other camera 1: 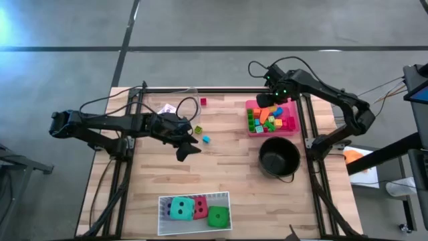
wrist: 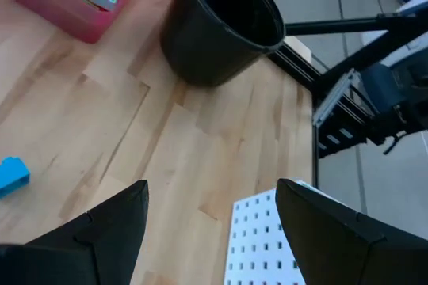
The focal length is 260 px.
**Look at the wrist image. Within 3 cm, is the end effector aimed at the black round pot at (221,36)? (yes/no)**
No.

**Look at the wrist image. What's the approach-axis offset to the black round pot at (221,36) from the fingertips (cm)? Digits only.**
25.5

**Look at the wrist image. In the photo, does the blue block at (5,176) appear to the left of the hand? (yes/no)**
Yes.

